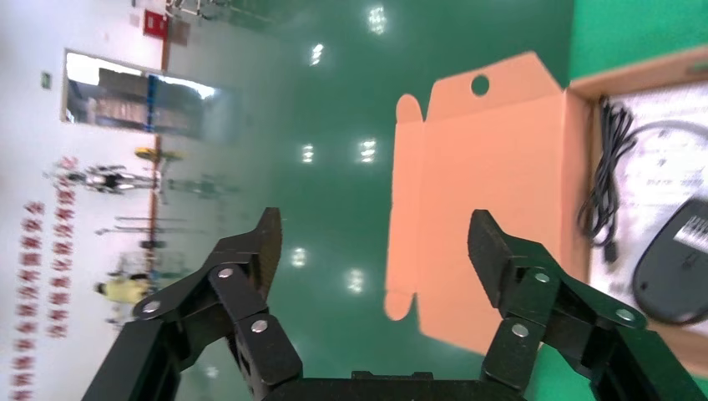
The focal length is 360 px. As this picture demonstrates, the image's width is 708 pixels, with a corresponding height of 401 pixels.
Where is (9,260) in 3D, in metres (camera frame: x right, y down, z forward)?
(-2.703, 0.433, 2.822)

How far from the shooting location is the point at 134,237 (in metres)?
3.248

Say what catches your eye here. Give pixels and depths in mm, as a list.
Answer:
- lid (493, 193): 412 mm
- mouse (667, 276): 292 mm

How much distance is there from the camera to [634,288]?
0.308 metres

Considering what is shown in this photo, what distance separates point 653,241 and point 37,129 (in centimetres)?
380.0

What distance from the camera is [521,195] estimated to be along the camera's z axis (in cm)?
38.1

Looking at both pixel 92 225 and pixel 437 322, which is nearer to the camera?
pixel 437 322

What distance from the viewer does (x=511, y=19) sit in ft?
1.395

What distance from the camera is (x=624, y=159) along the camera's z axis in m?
0.319

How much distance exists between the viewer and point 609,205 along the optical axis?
0.323 metres

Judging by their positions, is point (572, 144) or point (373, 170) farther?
point (373, 170)

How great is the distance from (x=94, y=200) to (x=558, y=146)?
364.1 centimetres

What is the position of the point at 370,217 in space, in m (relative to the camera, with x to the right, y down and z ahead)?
(0.029, 0.024, 0.676)

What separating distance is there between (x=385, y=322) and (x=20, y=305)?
11.794 feet

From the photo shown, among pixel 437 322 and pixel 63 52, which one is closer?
pixel 437 322

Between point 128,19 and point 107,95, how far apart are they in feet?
2.238

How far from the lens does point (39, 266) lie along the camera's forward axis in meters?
2.920

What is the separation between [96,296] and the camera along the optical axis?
123.52 inches
